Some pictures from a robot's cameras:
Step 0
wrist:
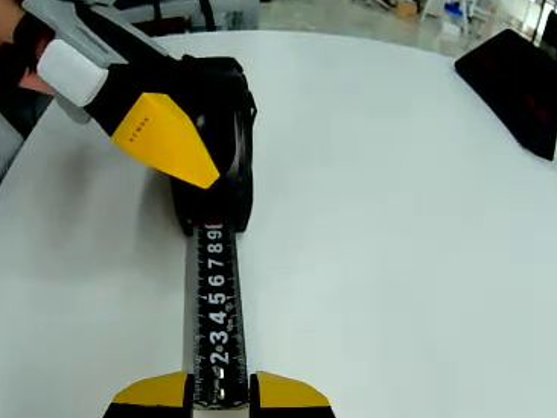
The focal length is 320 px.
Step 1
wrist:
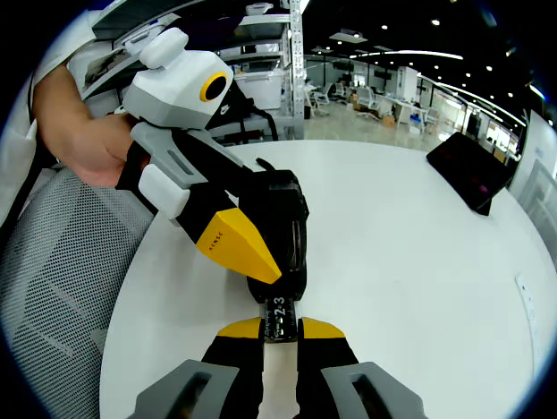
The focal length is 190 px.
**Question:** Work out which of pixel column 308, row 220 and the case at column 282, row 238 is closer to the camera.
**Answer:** case at column 282, row 238

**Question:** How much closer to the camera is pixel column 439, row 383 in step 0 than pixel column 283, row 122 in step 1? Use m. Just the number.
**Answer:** 0.787

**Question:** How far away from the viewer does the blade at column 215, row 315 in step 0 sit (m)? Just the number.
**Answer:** 0.141

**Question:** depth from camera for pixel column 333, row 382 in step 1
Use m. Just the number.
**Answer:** 0.040

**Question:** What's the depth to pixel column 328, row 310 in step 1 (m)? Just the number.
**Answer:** 0.143

